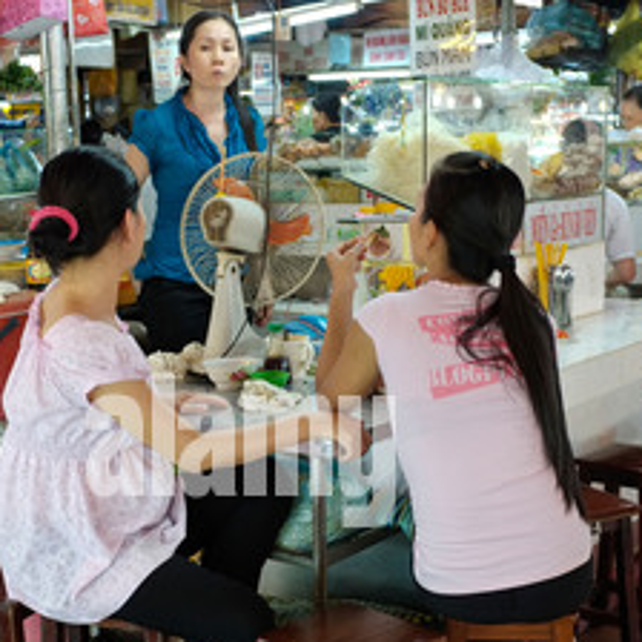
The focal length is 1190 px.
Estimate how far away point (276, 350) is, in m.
2.81
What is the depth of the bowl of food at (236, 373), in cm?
270.2
